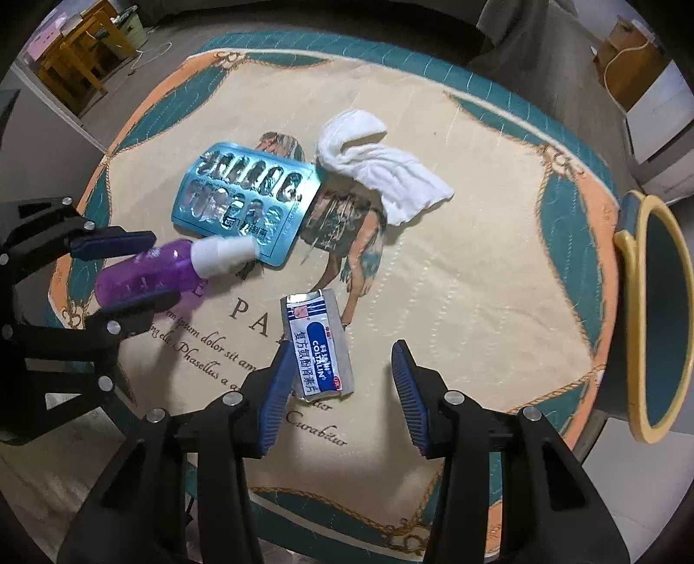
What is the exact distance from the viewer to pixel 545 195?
0.477 ft

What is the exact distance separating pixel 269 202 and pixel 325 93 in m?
0.109

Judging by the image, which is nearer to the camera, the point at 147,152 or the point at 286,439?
the point at 286,439

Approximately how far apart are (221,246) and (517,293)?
0.173m

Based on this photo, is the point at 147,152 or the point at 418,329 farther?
the point at 147,152

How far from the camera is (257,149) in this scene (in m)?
0.168

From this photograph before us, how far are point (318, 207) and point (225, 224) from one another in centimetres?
5.8

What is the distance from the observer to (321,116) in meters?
0.169

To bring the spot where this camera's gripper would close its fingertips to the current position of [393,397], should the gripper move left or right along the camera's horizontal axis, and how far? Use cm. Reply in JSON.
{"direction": "right", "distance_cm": 2.6}

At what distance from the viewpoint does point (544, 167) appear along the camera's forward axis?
0.147m

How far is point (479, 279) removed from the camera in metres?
0.142

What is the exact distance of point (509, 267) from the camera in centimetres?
14.1

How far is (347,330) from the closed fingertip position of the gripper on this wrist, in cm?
1.8

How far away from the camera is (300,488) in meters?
0.124

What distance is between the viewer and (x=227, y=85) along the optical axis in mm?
181

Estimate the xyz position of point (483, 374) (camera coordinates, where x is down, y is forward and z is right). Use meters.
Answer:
(0.051, 0.130, 0.079)

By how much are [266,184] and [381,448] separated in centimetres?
17.0

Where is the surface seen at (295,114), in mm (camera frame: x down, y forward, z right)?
(-129, 171, -37)

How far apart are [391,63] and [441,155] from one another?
10.5 cm

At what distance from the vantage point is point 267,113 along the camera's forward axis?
0.567ft

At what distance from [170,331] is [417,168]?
18.9 centimetres

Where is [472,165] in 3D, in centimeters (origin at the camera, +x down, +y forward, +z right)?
(-8.1, 15.5, 8.8)

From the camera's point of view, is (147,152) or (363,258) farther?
(147,152)

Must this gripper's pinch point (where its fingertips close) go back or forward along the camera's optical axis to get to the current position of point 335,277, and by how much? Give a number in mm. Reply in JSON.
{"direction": "forward", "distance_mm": 19}

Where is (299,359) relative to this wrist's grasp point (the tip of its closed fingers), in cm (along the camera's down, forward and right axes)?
(0.2, 0.1, -2.3)
